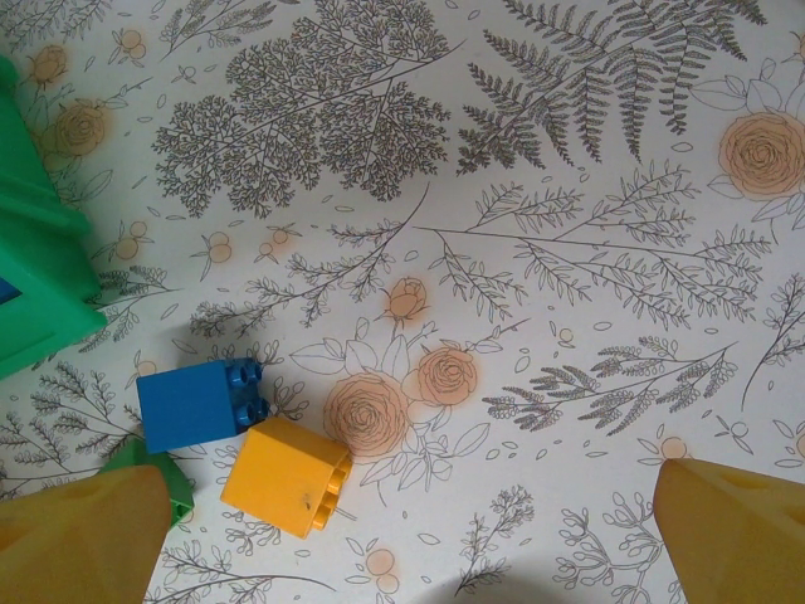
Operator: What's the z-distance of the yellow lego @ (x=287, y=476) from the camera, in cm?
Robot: ~19.4 centimetres
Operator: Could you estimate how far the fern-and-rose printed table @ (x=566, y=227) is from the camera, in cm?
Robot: ~22.4 centimetres
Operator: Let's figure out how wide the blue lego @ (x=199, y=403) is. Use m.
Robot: ~0.032 metres
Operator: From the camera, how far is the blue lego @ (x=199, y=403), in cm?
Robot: ~19.8 centimetres
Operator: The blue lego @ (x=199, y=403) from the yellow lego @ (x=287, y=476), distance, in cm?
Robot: ~4.6 centimetres
